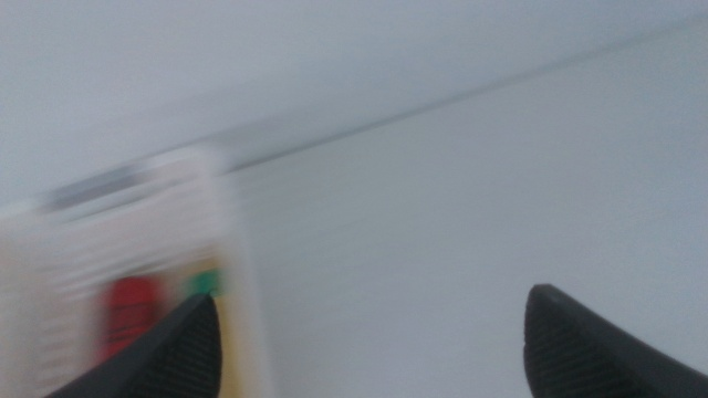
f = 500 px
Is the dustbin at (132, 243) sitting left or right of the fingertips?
left
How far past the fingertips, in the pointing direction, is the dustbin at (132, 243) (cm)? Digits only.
28.8
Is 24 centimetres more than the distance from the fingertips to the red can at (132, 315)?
no
